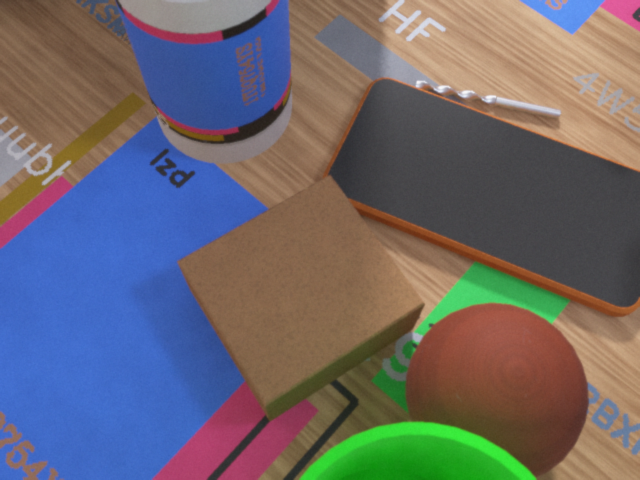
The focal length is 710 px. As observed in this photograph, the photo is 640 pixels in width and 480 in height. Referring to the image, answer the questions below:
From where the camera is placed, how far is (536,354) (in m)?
0.22

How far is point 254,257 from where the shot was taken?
26.4 cm

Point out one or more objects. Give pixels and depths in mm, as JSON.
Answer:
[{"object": "phone", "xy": [495, 194], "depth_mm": 306}]

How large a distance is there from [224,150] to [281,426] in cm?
12.0

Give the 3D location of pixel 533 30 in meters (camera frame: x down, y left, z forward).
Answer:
(-0.104, -0.106, 0.351)

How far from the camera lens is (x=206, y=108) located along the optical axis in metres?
0.28

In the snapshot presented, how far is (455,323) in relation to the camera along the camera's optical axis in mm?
239

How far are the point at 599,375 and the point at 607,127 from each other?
11.8cm

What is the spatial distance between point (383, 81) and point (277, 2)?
9.1cm

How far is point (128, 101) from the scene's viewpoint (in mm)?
331

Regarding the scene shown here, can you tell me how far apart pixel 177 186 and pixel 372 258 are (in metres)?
0.10

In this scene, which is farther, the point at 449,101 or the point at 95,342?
the point at 449,101

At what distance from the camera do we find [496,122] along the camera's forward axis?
0.32m

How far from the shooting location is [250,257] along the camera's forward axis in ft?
0.86

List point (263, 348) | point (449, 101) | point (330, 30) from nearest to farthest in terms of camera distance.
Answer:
point (263, 348)
point (449, 101)
point (330, 30)

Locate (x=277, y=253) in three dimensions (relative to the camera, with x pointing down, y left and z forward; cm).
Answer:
(0.5, 1.6, 26.4)

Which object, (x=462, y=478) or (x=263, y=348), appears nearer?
(x=462, y=478)

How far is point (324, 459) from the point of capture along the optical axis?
18.0cm
